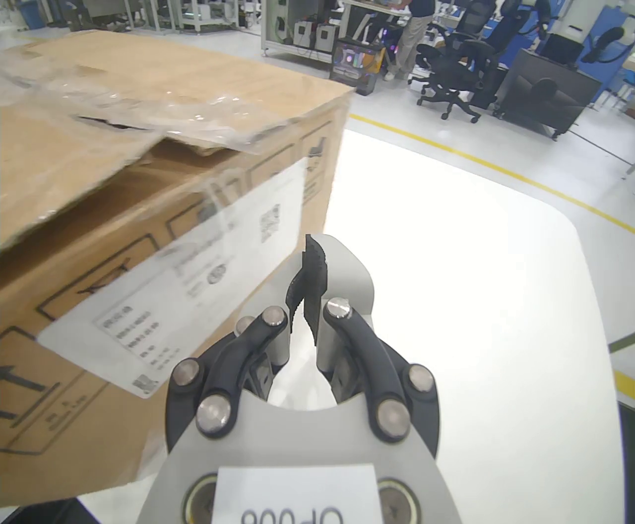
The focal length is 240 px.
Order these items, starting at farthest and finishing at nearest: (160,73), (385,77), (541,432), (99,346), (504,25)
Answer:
(385,77), (504,25), (541,432), (160,73), (99,346)

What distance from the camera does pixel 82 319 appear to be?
0.070 metres

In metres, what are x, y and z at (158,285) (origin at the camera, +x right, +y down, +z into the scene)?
(-0.057, 0.010, 0.090)

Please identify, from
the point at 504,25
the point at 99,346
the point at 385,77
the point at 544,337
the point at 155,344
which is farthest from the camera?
the point at 385,77

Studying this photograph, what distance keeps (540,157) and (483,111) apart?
3.358 ft

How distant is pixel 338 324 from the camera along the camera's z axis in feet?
0.273

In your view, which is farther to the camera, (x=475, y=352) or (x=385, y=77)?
(x=385, y=77)

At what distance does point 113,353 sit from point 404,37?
12.965 feet

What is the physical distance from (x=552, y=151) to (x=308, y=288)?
3.691 metres

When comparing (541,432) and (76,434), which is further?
(541,432)

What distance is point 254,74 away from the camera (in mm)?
145

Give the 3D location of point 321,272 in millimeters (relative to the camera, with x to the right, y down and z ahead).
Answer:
(6, 6, 108)

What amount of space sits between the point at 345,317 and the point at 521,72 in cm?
391.3

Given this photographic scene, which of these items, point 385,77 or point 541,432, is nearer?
point 541,432

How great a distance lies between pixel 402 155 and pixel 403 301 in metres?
0.320

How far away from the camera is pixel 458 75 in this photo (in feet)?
7.623

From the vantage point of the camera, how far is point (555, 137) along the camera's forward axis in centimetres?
256.4

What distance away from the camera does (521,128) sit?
8.544ft

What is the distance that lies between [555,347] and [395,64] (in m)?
3.866

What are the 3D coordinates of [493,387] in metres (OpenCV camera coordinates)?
(0.174, 0.118, 0.209)

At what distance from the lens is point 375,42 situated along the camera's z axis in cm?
256.1

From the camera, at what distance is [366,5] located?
7.498ft

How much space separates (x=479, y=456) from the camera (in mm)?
175
